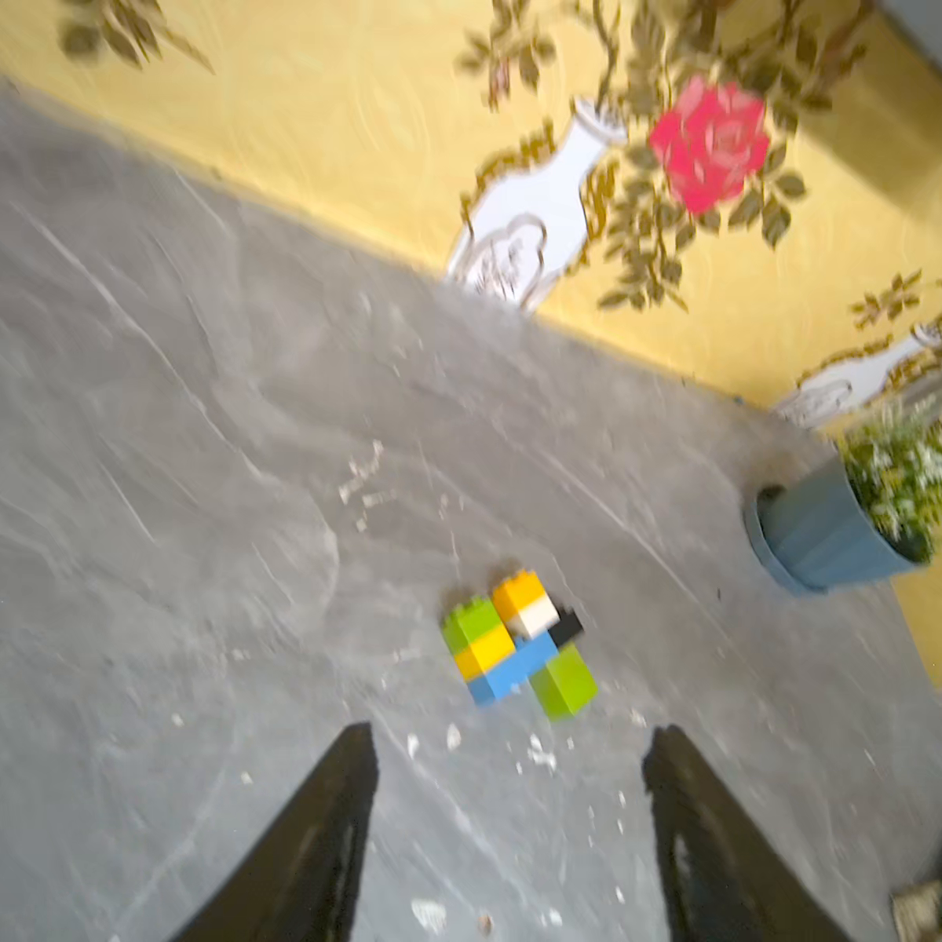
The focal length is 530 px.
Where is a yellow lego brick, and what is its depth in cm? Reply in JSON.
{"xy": [491, 649], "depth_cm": 37.8}
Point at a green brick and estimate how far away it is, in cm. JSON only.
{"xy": [564, 684], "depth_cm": 39.4}
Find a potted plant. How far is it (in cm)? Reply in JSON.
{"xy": [863, 521], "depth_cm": 52.3}
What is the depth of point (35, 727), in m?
0.267
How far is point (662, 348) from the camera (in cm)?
72.4
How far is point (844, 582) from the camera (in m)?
0.580
